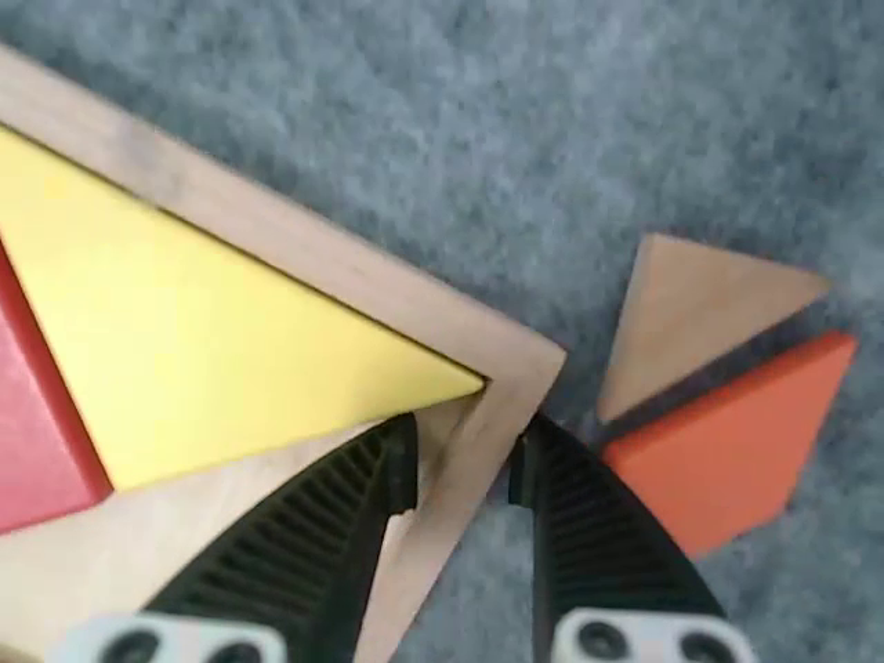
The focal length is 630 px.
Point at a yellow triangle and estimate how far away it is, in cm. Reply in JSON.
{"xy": [209, 359], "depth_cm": 11.2}
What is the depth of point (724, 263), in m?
0.109
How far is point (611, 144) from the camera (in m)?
0.113
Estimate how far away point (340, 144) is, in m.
0.112
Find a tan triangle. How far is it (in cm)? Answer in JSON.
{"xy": [691, 311], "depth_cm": 11.1}
